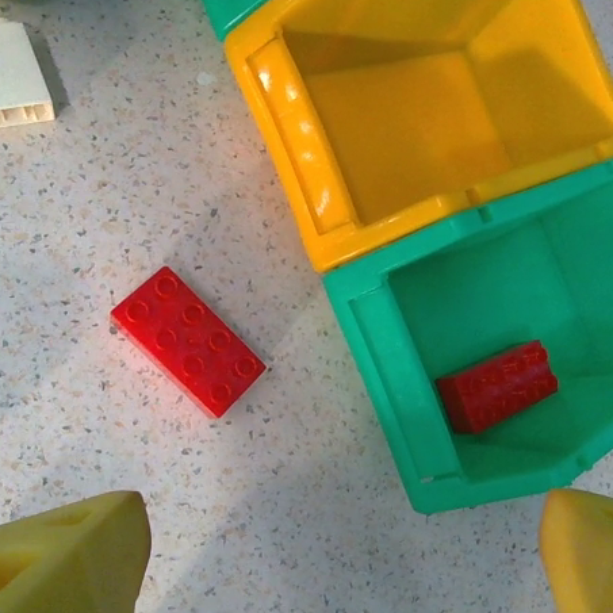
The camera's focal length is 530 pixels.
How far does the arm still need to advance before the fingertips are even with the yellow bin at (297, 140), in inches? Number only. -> 7
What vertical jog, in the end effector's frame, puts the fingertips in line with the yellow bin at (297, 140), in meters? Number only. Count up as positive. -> 0.04
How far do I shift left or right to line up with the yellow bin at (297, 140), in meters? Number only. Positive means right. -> -0.02
